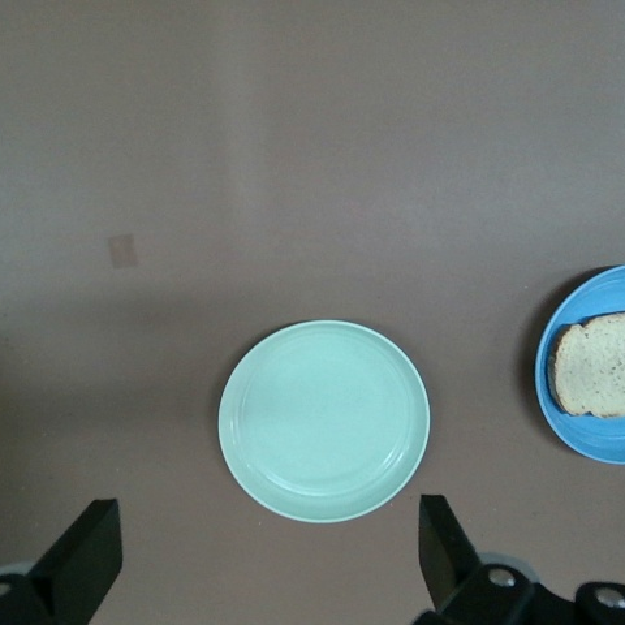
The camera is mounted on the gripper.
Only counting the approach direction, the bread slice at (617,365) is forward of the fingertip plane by 32 cm.
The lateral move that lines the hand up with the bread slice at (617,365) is 31 cm to the right.
